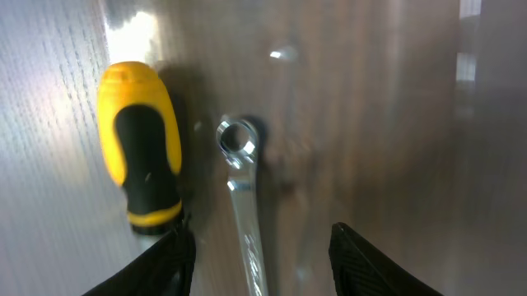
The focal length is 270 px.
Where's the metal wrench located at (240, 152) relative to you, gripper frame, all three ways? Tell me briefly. Estimate: 0.011 m left, 0.012 m up and 0.051 m forward.
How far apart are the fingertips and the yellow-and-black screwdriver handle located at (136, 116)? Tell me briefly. Looks like 0.066 m.
